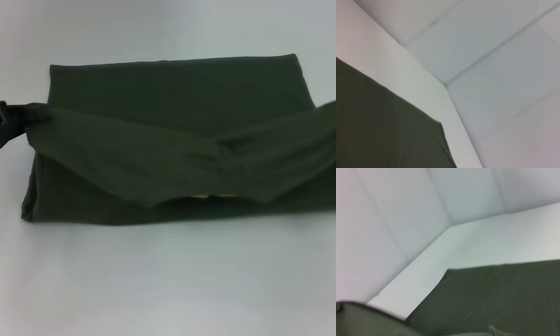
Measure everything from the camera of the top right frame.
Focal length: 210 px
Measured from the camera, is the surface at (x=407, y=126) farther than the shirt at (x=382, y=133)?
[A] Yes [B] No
A
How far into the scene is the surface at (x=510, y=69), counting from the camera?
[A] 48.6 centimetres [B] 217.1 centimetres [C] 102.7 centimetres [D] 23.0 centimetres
C
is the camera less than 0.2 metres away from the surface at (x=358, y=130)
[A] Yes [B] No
B
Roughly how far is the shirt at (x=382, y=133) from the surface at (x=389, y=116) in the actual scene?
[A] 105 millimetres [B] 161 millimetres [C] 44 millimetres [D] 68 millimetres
D
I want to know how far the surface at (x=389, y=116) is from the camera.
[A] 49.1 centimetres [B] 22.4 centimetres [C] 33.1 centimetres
A
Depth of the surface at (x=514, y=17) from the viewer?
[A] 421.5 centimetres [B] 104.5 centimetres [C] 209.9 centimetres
B
